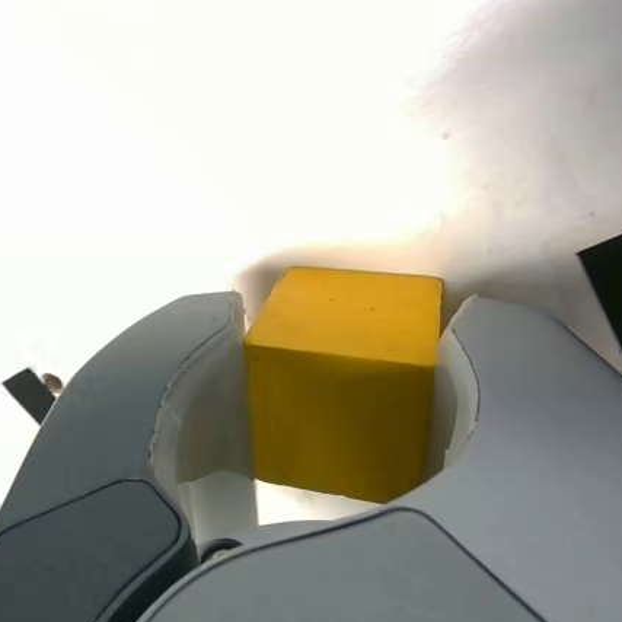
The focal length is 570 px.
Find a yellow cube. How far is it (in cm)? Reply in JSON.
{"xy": [343, 394], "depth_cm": 11.3}
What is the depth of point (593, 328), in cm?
13.6
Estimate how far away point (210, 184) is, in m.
0.148
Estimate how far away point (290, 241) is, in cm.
15.0
